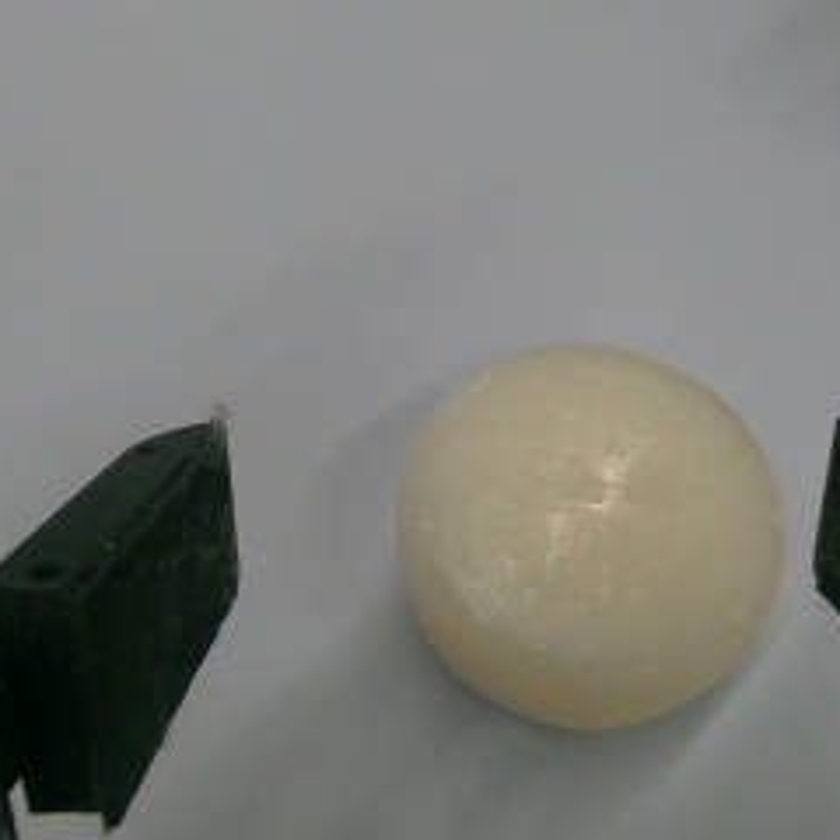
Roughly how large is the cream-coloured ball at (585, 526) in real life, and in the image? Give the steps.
Actual span ≈ 6.3 cm
Edges: (505, 366), (674, 704)
Span in pixels = √((674 − 505)² + (704 − 366)²) = 378 px
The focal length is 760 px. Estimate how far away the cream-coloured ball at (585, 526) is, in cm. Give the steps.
Depth = focal length × actual span / span in pixels = 760 × 6.3 / 378 = 12.7 cm
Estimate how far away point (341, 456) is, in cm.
16.7
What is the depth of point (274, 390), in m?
0.176
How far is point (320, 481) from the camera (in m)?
0.164
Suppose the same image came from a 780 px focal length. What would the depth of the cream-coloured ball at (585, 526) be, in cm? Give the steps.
Depth = focal length × actual span / span in pixels = 780 × 6.3 / 378 = 13.0 cm
